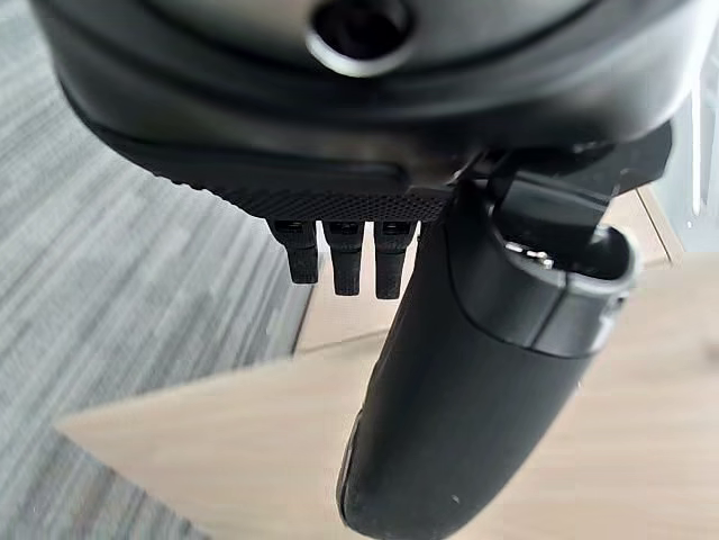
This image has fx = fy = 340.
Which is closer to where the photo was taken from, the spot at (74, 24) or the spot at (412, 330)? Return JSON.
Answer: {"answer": "spot at (74, 24)"}
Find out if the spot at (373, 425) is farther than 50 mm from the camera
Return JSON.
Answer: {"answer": true}
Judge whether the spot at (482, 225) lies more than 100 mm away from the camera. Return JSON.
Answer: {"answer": false}
